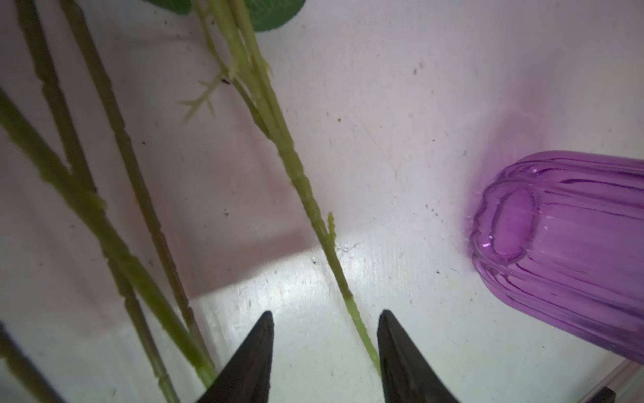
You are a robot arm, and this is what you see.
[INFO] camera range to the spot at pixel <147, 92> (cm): 8.6
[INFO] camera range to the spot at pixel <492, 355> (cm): 20.8
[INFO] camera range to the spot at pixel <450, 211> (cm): 15.5
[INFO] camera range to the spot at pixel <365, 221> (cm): 13.2
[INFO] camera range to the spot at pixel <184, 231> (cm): 10.0
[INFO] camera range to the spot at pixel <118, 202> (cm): 8.9
